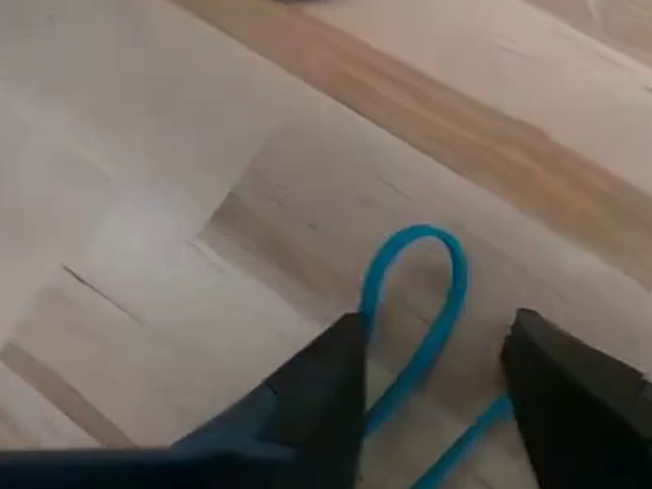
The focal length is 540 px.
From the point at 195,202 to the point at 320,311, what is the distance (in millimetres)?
38

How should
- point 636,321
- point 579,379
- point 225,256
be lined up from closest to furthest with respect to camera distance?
point 579,379, point 636,321, point 225,256

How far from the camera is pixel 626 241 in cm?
10.5

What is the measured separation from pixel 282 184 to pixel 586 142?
67 mm

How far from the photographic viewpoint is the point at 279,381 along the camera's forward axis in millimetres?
73

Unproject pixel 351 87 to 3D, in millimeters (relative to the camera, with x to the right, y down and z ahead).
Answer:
(6, -36, 124)

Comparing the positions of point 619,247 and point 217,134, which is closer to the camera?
point 619,247

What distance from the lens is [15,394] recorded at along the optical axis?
0.411 ft

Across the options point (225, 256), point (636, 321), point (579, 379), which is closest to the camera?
point (579, 379)

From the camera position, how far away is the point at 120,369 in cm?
12.2

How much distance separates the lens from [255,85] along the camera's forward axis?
0.424 feet

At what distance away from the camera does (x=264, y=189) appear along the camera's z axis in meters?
0.123

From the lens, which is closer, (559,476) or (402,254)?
(559,476)

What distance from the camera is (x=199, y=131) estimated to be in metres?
0.130

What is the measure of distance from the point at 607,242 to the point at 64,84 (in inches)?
5.20

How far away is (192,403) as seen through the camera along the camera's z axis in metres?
0.117

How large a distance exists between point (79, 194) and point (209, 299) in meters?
0.041

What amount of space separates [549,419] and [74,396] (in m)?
0.098

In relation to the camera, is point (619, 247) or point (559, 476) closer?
point (559, 476)

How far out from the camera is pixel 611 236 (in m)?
0.106

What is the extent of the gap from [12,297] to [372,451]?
0.287ft

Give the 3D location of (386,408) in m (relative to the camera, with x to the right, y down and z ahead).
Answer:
(0.012, 0.033, 0.108)

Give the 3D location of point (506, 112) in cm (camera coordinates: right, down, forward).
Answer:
(4.0, -2.9, 11.6)
